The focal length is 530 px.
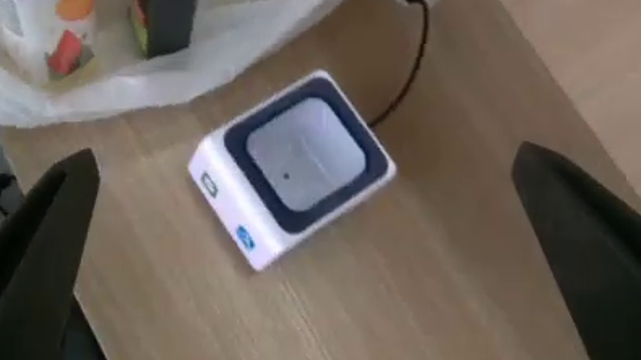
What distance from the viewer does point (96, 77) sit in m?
0.385

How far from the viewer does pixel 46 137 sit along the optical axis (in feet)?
1.216

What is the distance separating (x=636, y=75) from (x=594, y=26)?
0.178 ft

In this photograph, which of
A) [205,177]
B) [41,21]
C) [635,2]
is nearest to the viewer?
[41,21]

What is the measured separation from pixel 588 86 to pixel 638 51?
5.4cm

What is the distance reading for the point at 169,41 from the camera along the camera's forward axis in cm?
38.3

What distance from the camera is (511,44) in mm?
555

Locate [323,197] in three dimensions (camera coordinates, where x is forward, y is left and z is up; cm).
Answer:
(36.2, -0.1, -1.2)

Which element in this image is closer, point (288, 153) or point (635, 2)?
point (288, 153)

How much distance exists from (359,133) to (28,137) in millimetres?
239

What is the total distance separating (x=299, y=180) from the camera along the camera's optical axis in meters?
0.361

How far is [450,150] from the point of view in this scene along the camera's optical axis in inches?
19.29

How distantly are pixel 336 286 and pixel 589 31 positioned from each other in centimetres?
31.7

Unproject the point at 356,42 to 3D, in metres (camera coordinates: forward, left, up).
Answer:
(0.494, -0.031, 0.125)

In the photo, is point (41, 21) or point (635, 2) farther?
point (635, 2)

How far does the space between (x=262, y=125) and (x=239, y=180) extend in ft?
0.135

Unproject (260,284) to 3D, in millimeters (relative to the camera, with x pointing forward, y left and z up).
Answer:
(391, 45, -78)

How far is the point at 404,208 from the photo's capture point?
45.4 centimetres

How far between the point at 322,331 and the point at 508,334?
16.1 centimetres

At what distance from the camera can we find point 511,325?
0.452 m

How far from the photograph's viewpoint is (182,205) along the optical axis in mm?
390

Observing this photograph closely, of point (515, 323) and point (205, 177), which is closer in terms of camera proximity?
point (205, 177)

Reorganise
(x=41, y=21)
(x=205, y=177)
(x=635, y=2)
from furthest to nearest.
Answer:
1. (x=635, y=2)
2. (x=205, y=177)
3. (x=41, y=21)
